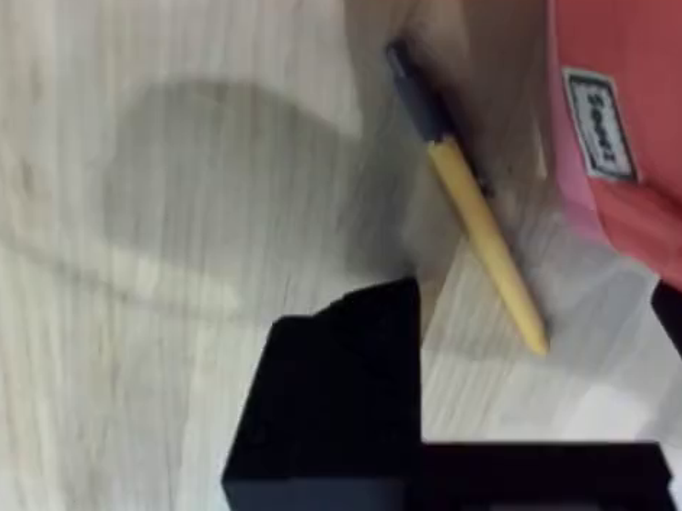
[request] At what distance from the camera does the yellow pen appear?
A. 8.8 cm
B. 16.8 cm
[reply] B. 16.8 cm
[request] What is the Euclidean distance between the small white label at (x=591, y=86) and the yellow pen at (x=424, y=104)?
A. 5.1 cm
B. 2.8 cm
[reply] A. 5.1 cm
[request] I need the length of the small white label.
A. 11.3 cm
B. 6.2 cm
C. 3.4 cm
[reply] C. 3.4 cm
